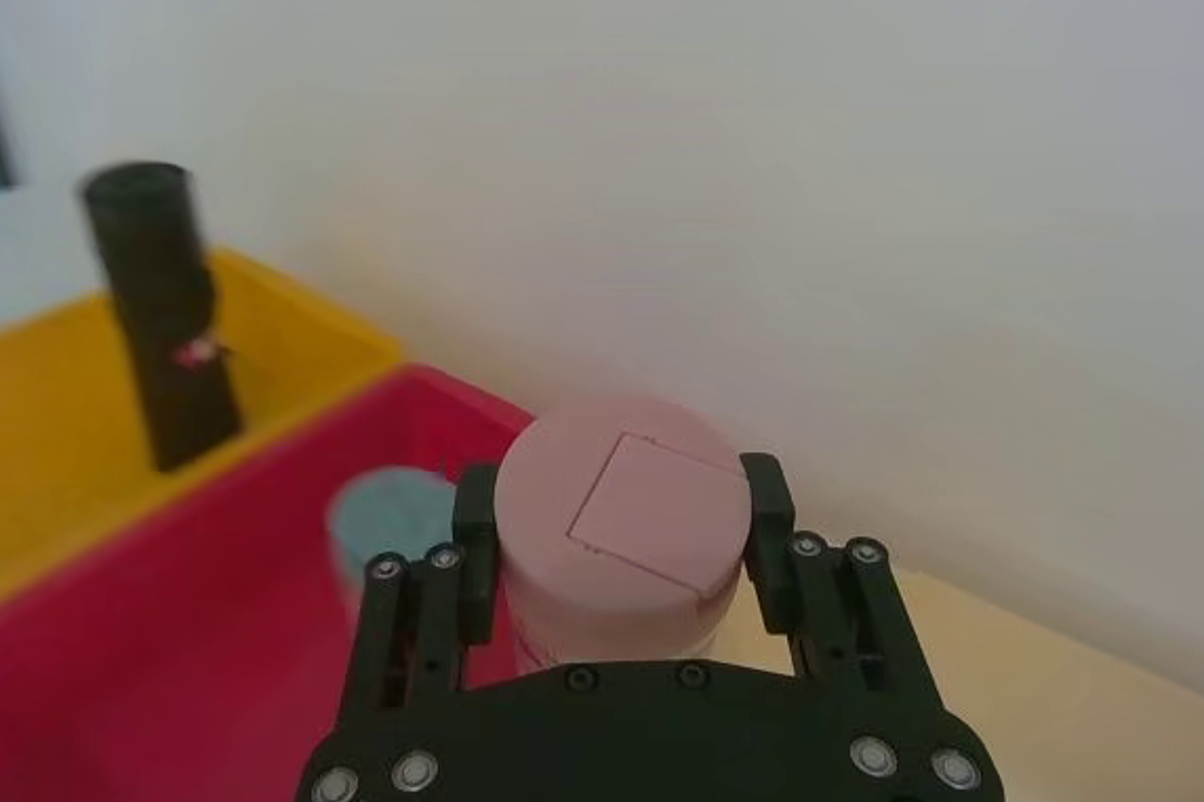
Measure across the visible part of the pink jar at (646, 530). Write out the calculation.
Actual size ≈ 4.6 cm
Endpoints: (497, 530), (748, 530)
Size in the image = 748 - 497 = 251 px
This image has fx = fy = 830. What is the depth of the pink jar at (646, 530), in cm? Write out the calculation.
Distance = focal length · actual size / size in the image = 830 · 4.6 / 251 = 15.2 cm
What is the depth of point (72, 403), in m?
0.466
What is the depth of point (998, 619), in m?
0.312
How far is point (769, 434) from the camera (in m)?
0.399
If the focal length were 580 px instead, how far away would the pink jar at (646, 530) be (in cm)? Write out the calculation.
Distance = focal length · actual size / size in the image = 580 · 4.6 / 251 = 10.6 cm
